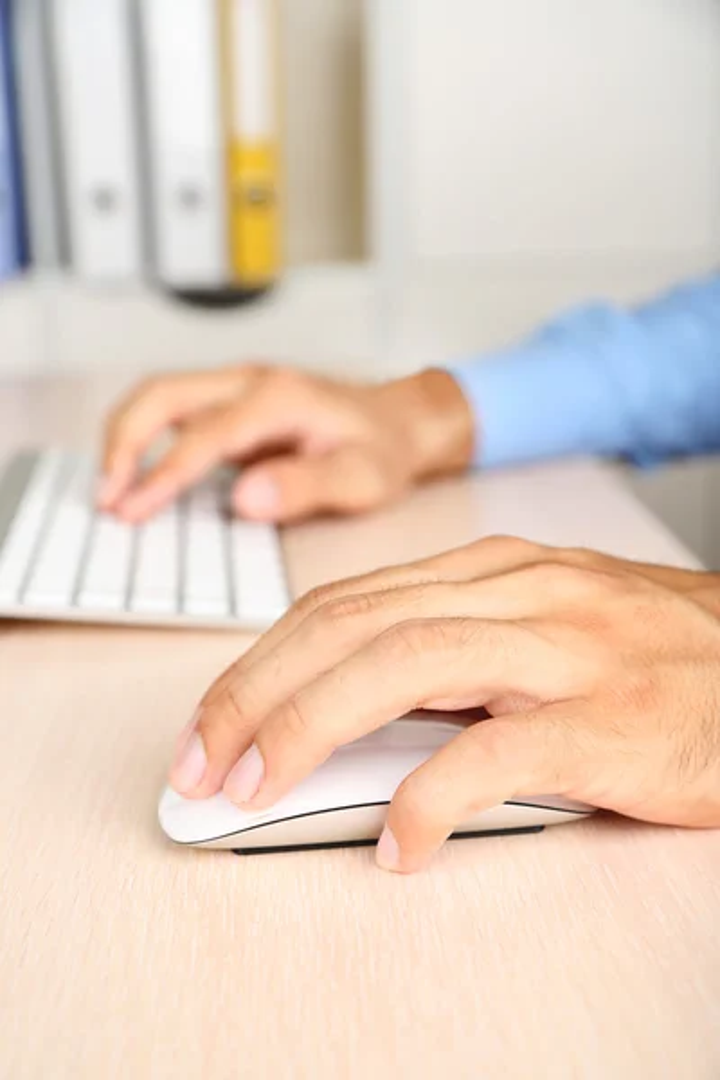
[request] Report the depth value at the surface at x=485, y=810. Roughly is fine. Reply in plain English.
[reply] It's 20 inches away.
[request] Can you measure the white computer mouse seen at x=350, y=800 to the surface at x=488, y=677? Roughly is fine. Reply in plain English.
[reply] Looks like 2 inches.
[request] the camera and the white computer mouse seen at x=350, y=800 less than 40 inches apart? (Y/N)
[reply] Y
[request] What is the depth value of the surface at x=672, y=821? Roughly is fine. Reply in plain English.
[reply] 21 inches from the camera.
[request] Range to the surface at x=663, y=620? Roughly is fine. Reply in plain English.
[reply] 22 inches or so.
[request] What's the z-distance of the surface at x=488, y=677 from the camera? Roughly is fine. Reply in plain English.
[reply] Maybe 20 inches.
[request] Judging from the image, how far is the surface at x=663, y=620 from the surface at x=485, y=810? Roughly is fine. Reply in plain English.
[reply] That's roughly 3 inches.
